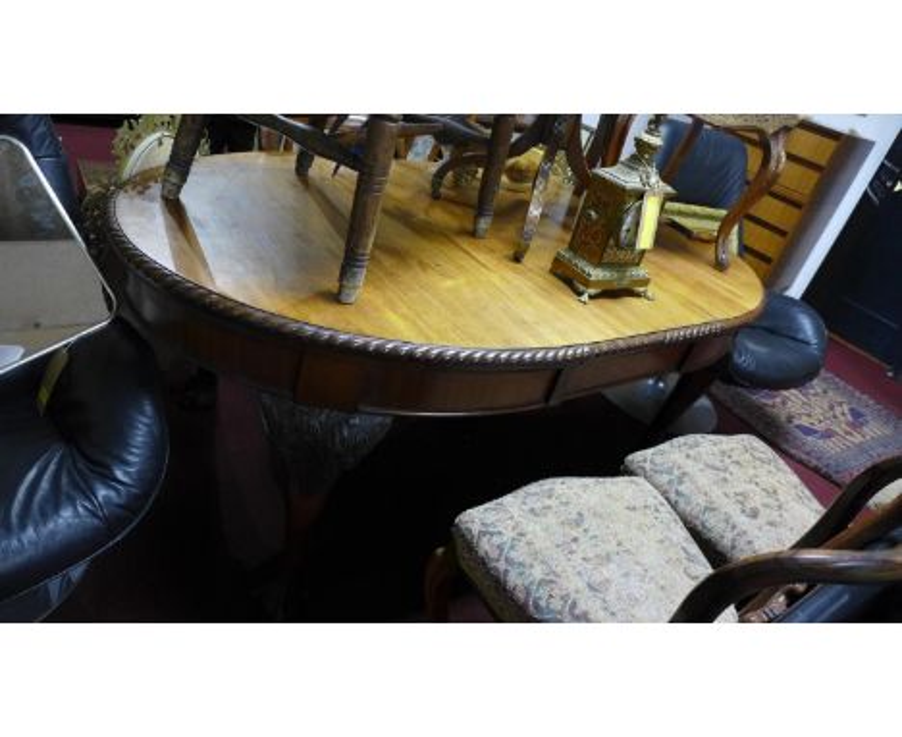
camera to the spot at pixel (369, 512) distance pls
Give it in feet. 7 ft
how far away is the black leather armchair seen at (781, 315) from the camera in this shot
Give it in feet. 8 ft
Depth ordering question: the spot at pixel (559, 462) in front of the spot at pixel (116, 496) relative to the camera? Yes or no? No
